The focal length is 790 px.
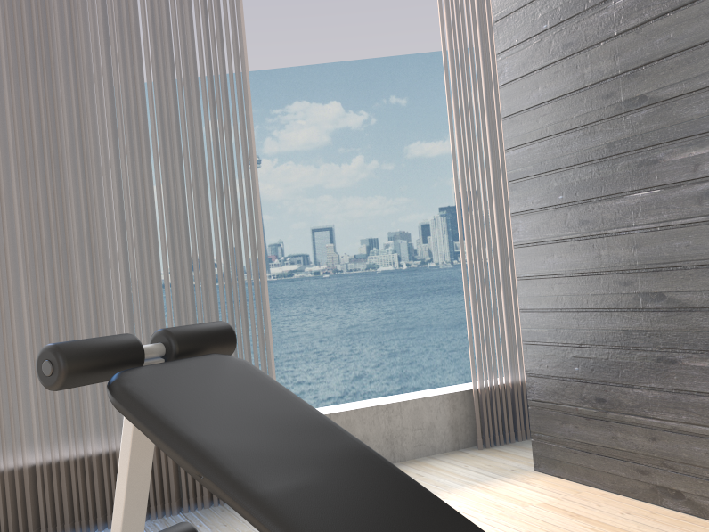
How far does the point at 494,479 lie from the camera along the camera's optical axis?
301cm

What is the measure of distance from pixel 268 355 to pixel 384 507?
1.89m

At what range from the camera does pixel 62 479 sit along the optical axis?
279 cm

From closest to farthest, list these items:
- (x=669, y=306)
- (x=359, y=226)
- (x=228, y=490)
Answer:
1. (x=228, y=490)
2. (x=669, y=306)
3. (x=359, y=226)

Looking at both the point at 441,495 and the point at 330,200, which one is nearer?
the point at 441,495

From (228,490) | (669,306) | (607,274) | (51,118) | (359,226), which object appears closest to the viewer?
(228,490)

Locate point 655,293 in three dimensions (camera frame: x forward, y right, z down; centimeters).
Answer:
(246, 94, 9)

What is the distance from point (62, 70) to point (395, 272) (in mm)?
29613

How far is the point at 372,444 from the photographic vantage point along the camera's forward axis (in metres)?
3.39

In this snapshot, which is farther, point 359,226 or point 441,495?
point 359,226

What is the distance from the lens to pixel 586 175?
2.70 m

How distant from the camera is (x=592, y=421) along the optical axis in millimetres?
2758

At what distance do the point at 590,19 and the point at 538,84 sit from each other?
1.08ft

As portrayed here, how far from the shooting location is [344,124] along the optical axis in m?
32.5

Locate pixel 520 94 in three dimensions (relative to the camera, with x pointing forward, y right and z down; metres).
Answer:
(2.99, 0.63, -0.65)

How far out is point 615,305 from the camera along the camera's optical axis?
2.62m

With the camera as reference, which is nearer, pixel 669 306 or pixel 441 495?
pixel 669 306

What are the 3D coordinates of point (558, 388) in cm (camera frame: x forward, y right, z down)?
(291, 76, 46)

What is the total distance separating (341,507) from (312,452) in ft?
0.48

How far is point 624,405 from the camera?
103 inches

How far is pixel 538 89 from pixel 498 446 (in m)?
1.61

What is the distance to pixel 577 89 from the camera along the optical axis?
2.71 meters

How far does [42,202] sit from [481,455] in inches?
80.5
